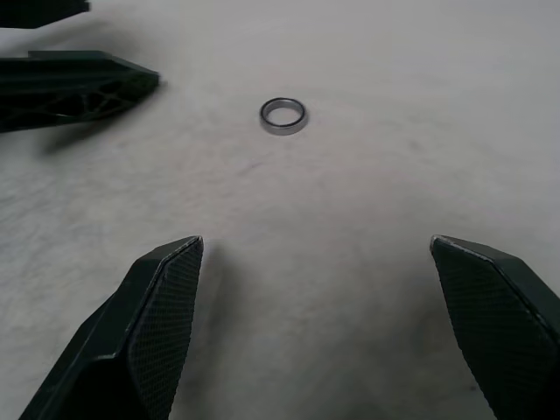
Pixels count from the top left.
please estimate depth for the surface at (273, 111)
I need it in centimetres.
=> About 15.5 cm
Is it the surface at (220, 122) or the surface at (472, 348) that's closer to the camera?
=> The surface at (472, 348)
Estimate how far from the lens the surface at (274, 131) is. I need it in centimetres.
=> About 14.6 cm
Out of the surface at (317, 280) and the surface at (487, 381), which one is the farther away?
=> The surface at (317, 280)
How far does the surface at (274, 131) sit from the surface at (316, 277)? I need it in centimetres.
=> About 6.6 cm
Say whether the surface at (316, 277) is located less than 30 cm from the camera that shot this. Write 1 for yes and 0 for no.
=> 1
